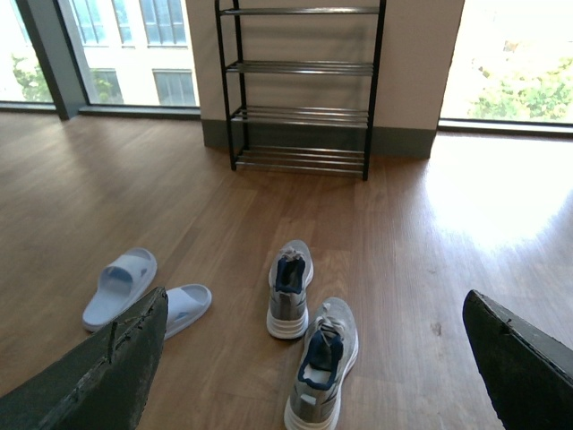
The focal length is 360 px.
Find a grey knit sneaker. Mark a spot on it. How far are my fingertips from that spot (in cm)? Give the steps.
Where the fingertips would meet: at (314, 299), depth ≈ 10.0 cm
Grey knit sneaker: at (291, 272), depth ≈ 67.7 cm
Ahead = object depth − fingertip depth = 67.7 − 10.0 = 57.7 cm
Right of the fingertips ≈ 0.1 cm
Down from the fingertips ≈ 7.9 cm
Straight-line distance = √(ahead² + right² + down²) = √(57.7² + 0.1² + 7.9²) = 58.2 cm
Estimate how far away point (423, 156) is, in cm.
147.7
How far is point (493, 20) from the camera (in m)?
1.654
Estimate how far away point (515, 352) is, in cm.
7.9
